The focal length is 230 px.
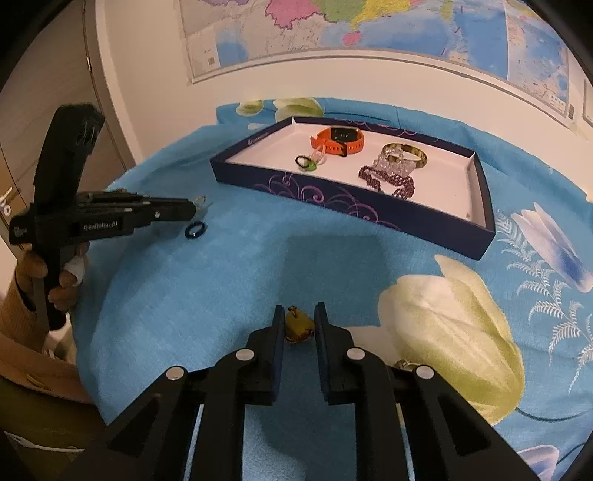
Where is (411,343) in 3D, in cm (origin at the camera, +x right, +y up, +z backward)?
(6.6, -5.0, -11.2)

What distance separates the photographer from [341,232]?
0.18 m

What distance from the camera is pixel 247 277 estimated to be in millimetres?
159

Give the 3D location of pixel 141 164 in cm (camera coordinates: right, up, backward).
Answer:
(-34.0, 19.9, -38.0)

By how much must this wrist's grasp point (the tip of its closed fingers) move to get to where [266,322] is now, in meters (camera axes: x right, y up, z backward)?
(-0.020, -0.004, -0.005)

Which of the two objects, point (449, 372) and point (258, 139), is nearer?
point (449, 372)

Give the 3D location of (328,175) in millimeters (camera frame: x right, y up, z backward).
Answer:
(33, 88, -237)

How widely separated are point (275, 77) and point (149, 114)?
2.413ft

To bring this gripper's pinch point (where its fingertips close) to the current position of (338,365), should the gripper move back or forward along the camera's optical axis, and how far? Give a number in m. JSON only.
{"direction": "back", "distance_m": 0.053}

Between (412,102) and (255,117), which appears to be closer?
(412,102)

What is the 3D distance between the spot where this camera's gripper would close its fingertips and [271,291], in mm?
30

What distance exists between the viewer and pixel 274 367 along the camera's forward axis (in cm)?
7.5

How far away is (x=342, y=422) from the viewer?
0.294 ft

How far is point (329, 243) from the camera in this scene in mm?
171

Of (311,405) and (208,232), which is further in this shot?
(208,232)

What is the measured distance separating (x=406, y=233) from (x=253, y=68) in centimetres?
50.7

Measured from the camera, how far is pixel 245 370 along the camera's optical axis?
72mm

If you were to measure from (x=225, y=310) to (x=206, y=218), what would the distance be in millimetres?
111

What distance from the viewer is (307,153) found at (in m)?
0.28

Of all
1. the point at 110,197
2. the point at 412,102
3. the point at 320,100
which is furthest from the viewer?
the point at 320,100

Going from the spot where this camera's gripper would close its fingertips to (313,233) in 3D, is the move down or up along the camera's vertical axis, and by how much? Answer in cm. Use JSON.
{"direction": "up", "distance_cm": 5.5}

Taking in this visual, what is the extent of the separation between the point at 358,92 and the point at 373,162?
22.6 cm

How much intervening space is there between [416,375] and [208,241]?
0.599 ft

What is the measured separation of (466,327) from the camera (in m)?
0.11

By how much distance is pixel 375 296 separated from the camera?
137 mm

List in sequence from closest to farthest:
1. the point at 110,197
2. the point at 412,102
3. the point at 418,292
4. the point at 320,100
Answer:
1. the point at 418,292
2. the point at 110,197
3. the point at 412,102
4. the point at 320,100

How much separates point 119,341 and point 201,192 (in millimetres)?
190
